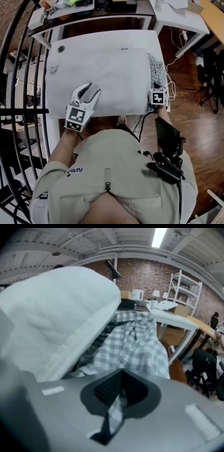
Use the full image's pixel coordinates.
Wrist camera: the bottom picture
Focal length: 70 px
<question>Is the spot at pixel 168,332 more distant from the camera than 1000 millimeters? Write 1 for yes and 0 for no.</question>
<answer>1</answer>
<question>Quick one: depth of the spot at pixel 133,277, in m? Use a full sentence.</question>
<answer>The distance from the camera to the spot at pixel 133,277 is 1.786 meters.</answer>
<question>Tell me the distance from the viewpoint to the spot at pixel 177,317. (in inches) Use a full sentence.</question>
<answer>The distance from the camera to the spot at pixel 177,317 is 17.7 inches.</answer>
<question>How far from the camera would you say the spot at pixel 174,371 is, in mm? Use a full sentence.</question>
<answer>In camera coordinates, the spot at pixel 174,371 has a depth of 735 millimeters.</answer>
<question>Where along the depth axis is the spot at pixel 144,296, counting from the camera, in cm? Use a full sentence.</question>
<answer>Along the camera's viewing axis, the spot at pixel 144,296 is 206.4 centimeters out.</answer>
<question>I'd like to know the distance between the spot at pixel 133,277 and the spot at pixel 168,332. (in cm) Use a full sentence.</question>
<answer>In the real scene, the spot at pixel 133,277 and the spot at pixel 168,332 are separated by 232.8 centimeters, point to point.</answer>
